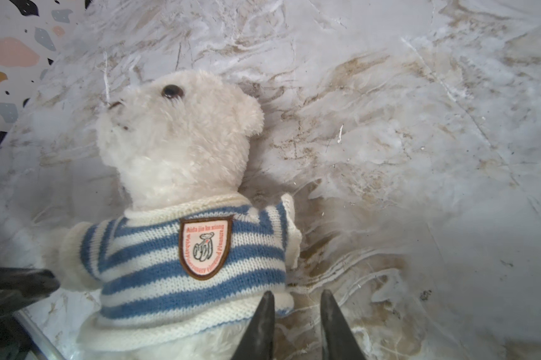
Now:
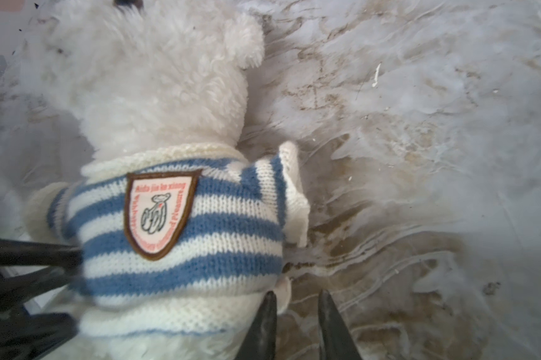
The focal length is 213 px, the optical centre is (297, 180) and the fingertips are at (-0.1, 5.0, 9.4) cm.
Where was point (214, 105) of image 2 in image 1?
[230, 164]
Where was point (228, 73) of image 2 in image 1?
[240, 141]
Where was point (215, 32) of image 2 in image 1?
[232, 112]
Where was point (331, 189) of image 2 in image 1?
[308, 223]
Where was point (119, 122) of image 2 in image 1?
[163, 178]
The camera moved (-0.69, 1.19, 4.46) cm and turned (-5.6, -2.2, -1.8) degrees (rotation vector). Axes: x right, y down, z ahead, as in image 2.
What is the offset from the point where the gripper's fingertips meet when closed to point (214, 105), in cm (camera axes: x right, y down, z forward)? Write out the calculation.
In image 1: (230, 164)
Lens distortion: small, but non-square pixels can throw off triangulation
Estimated depth: about 13.1 cm
Right of the camera: about -5.1 cm
Down from the camera: about -4.4 cm
From the fingertips = (right, down, depth) - fingertips = (-5.1, -4.4, 13.1) - (-0.1, 5.0, 9.4) = (-5.0, -9.4, 3.7) cm
Between the fingers? no
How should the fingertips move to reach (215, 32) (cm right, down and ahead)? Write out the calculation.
In image 1: (232, 112)
Lens distortion: small
With the camera's turn undone = (232, 112) rotated by (5.6, 2.2, 1.8) degrees = (241, 87)
Parallax in y = 87 - 32 = 55 px
Pixels from centre = 87 - 180 = -93 px
Depth = (focal length * move down - pixels from centre * move ahead) / parallax = (213 * 1.19 - (-93) * 4.46) / 55 = (253.47 - (-414.78)) / 55 = 668.25 / 55 = 12.2 cm
Right of the camera: about -4.7 cm
Down from the camera: about -8.0 cm
From the fingertips = (right, down, depth) - fingertips = (-4.7, -8.0, 12.2) - (-0.1, 5.0, 9.4) = (-4.6, -13.0, 2.8) cm
Between the fingers? no
